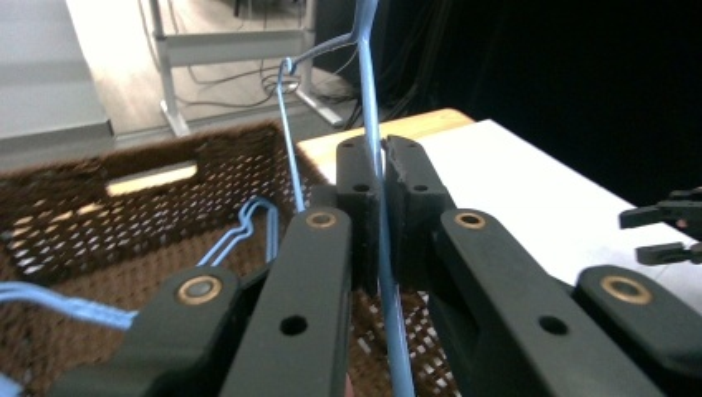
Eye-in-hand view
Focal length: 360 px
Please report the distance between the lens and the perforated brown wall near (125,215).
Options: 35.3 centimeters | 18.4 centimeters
35.3 centimeters
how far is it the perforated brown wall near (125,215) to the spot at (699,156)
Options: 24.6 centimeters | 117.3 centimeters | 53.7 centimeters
117.3 centimeters
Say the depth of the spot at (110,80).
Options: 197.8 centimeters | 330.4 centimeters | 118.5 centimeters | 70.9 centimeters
197.8 centimeters
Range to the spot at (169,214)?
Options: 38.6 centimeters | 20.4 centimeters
38.6 centimeters
